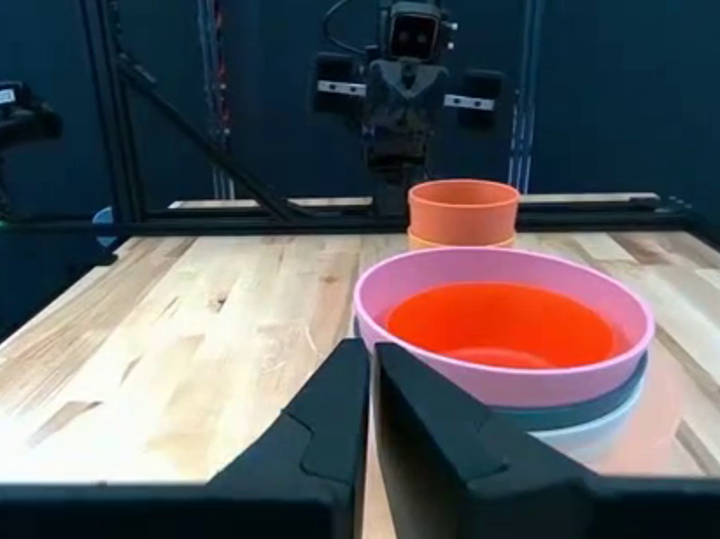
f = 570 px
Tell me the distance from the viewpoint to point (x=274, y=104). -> 1.67 meters.
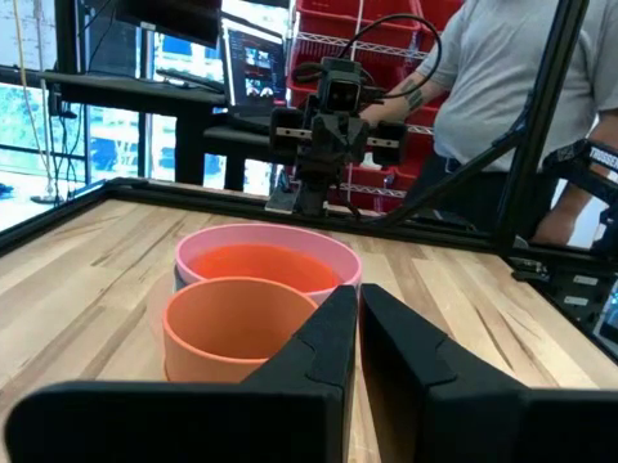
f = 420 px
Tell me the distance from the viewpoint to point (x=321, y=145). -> 0.55 meters.
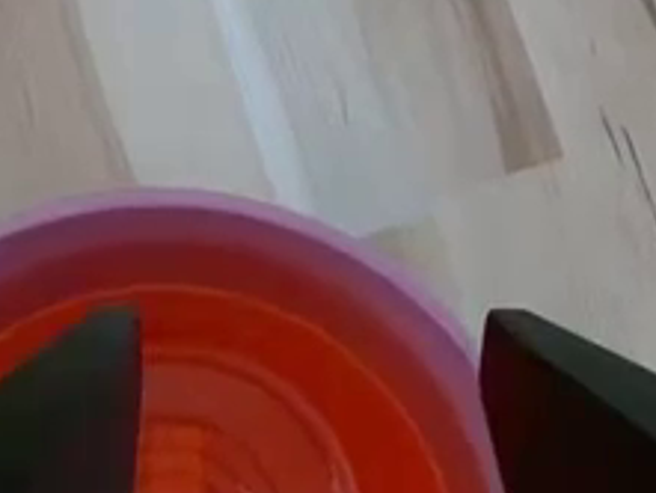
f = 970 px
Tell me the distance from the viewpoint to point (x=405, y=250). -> 0.29 meters.
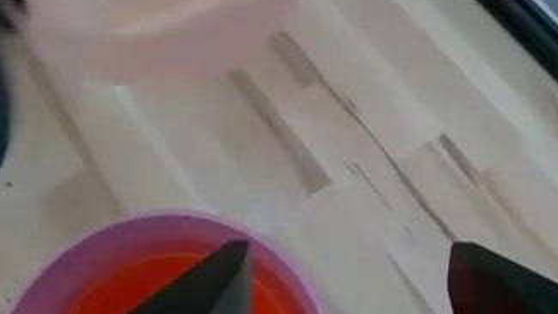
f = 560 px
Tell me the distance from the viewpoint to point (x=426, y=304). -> 0.35 meters.
